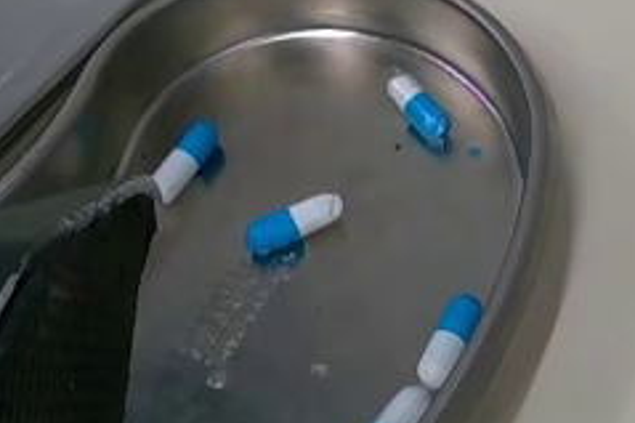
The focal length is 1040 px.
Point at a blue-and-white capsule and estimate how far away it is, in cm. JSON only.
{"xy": [445, 363], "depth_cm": 19.6}
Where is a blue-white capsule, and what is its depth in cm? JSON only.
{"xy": [421, 107], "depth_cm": 23.9}
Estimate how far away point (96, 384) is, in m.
0.083
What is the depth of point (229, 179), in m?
0.237
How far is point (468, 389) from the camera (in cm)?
17.9
